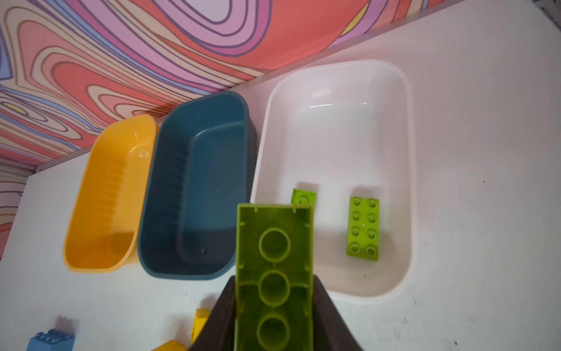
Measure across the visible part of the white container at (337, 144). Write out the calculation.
True size ≈ 16.2 cm
Edges: (253, 183), (415, 180)
Size in the image = √((415 - 253)² + (183 - 180)²) = 162 px
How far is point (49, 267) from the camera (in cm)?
42.3
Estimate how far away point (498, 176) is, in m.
0.213
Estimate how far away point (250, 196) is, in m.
0.242
